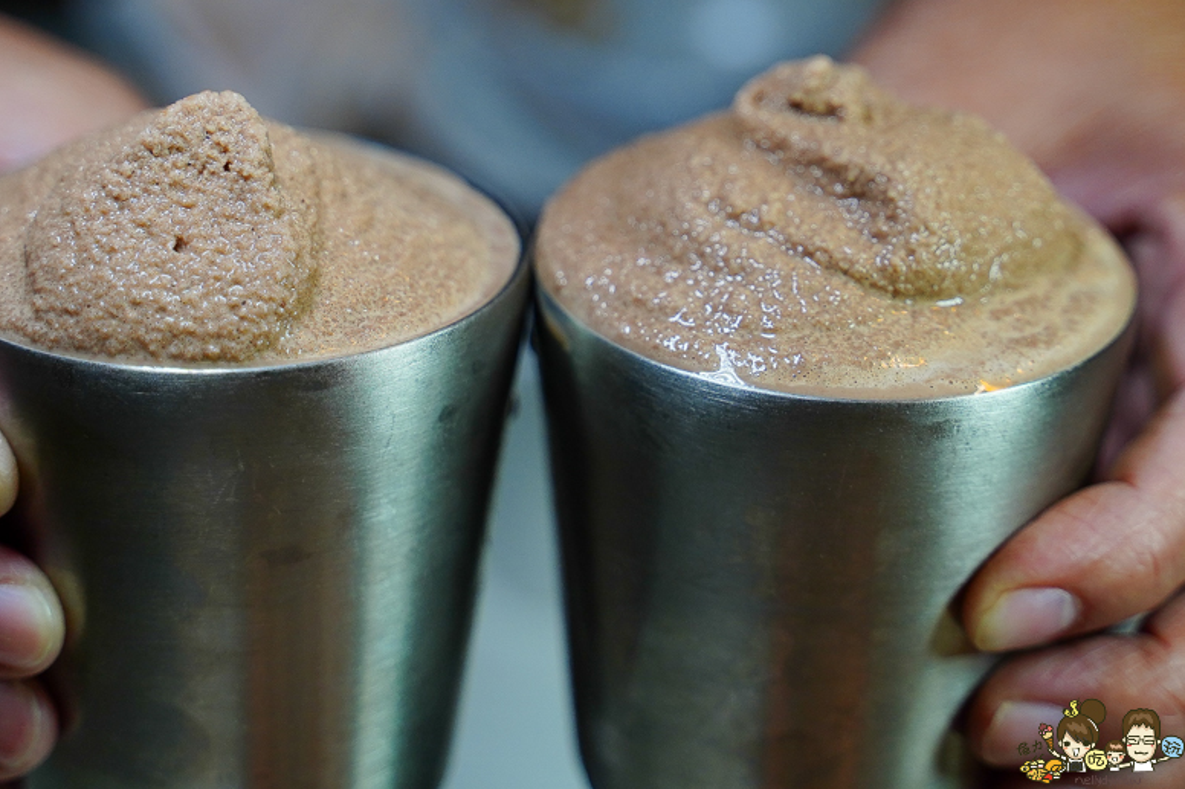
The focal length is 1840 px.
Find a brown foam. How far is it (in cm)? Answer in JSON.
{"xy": [834, 249], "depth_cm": 25.8}
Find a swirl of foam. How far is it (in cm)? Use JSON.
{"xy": [891, 188], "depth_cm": 26.2}
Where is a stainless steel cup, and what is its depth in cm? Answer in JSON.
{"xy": [255, 551], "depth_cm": 24.2}
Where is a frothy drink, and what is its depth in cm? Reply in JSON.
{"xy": [216, 243], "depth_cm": 24.6}
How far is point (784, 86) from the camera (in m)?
0.283
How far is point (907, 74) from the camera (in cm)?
36.6
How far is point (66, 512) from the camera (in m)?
0.242
